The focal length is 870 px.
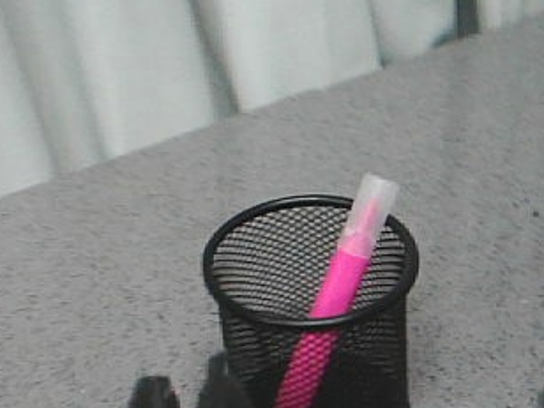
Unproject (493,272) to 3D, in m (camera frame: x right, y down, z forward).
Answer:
(0.123, 0.038, 0.505)

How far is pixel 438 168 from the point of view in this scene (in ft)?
1.97

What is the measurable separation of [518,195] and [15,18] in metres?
0.35

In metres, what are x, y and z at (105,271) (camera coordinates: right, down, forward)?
(-0.103, 0.041, 0.529)

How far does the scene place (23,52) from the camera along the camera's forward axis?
581 millimetres

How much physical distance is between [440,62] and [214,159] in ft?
0.72

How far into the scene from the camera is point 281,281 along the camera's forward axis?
1.319ft

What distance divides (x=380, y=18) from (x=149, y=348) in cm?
39.4

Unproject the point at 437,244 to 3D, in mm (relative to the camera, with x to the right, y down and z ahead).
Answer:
(97, 24, 530)

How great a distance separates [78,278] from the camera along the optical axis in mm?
526

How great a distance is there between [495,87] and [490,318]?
265mm

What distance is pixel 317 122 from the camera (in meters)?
0.66

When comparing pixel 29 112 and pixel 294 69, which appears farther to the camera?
pixel 294 69

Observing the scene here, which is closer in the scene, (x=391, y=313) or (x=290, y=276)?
(x=391, y=313)

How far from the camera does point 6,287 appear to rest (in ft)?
1.71

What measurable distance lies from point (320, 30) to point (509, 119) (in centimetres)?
15.2

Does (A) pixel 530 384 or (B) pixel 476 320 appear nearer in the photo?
(A) pixel 530 384

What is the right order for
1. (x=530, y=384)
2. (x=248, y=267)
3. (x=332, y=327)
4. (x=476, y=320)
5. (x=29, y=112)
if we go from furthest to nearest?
(x=29, y=112)
(x=476, y=320)
(x=530, y=384)
(x=248, y=267)
(x=332, y=327)

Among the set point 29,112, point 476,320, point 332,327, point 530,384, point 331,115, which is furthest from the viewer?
point 331,115

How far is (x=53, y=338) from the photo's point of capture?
48.1 centimetres

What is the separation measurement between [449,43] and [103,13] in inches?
12.61

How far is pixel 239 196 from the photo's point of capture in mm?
587

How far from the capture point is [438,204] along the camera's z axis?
56.4 cm
